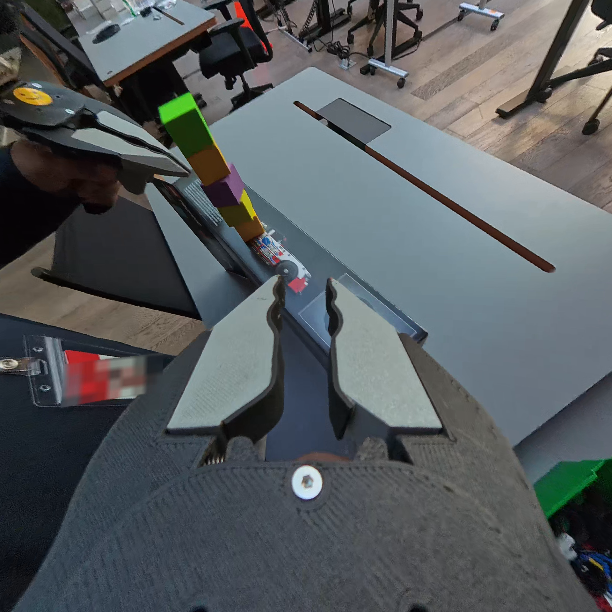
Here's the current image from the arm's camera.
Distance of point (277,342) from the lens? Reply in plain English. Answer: The distance between the lens and point (277,342) is 9.1 cm.
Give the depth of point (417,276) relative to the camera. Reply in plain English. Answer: The distance from the camera to point (417,276) is 50.3 cm.
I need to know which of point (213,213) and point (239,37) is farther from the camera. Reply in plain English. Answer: Given point (213,213) and point (239,37), the farther one from the lens is point (239,37).
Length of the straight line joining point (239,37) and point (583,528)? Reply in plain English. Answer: The actual distance between point (239,37) and point (583,528) is close to 252.6 cm.
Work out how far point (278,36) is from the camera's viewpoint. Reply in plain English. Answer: The depth of point (278,36) is 293.0 cm.
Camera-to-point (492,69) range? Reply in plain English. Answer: In camera coordinates, point (492,69) has a depth of 184.3 cm.
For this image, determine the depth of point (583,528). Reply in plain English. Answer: Point (583,528) appears at a camera distance of 33.8 cm.
